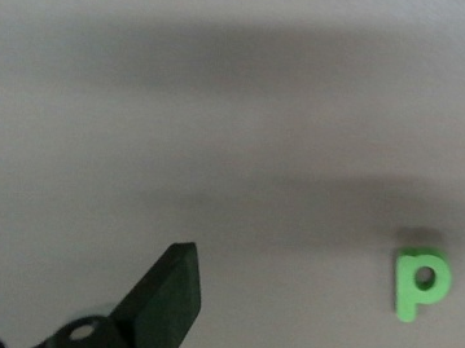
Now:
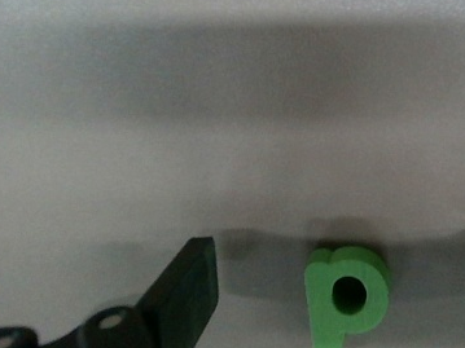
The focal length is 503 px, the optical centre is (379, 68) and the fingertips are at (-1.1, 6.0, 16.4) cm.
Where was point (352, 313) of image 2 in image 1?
[425, 290]
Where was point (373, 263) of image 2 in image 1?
[440, 256]
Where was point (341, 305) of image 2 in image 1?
[418, 284]
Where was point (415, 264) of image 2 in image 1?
[453, 253]
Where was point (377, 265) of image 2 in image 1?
[443, 258]
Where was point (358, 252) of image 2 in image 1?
[430, 250]
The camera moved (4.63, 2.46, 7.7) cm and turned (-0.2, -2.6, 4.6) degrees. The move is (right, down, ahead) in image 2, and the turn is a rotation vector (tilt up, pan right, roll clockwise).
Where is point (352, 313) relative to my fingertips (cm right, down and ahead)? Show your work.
Match in image 1: (425, 290)
Lens distortion: small
With the camera's turn undone = (425, 290) rotated by (0.2, 2.6, -4.6) degrees = (466, 284)
Shift in x = 466 − 352 = 114 px
Pixels from centre = 466 − 379 = 87 px
Depth = (focal length × move right − pixels from centre × move ahead) / shift = (503 × 4.63 − 87 × 7.7) / 114 = (2328.89 − 669.9) / 114 = 1658.99 / 114 = 14.6 cm
Right of the camera = (x − centre x) × depth / focal length = (352 − 379) × 14.6 / 503 = -0.8 cm
Down from the camera = (y − centre y) × depth / focal length = (313 − 68) × 14.6 / 503 = 7.1 cm
Offset = (right, down, depth) − fingertips = (-0.8, 7.1, 14.6) − (-1.1, 6.0, 16.4) = (0.3, 1.1, -1.8) cm
If I closed now, would that point be between the fingertips? maybe
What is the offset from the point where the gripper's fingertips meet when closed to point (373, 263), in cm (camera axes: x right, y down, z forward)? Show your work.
Match in image 1: (440, 256)
Lens distortion: small
With the camera's turn undone = (440, 256) rotated by (0.2, 2.6, -4.6) degrees = (478, 249)
Shift in x = 478 − 373 = 105 px
Pixels from centre = 478 − 379 = 99 px
Depth = (focal length × move right − pixels from centre × move ahead) / shift = (503 × 4.63 − 99 × 7.7) / 105 = (2328.89 − 762.3) / 105 = 1566.59 / 105 = 14.9 cm
Right of the camera = (x − centre x) × depth / focal length = (373 − 379) × 14.9 / 503 = -0.2 cm
Down from the camera = (y − centre y) × depth / focal length = (263 − 68) × 14.9 / 503 = 5.8 cm
Offset = (right, down, depth) − fingertips = (-0.2, 5.8, 14.9) − (-1.1, 6.0, 16.4) = (0.9, -0.2, -1.5) cm
If I closed now, would that point be between the fingertips? yes
